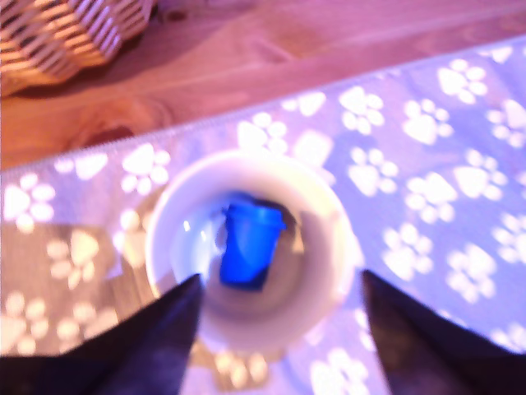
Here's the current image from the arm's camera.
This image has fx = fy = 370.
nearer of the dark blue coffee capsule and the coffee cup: the coffee cup
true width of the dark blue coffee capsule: 26 millimetres
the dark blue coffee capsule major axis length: 46 millimetres
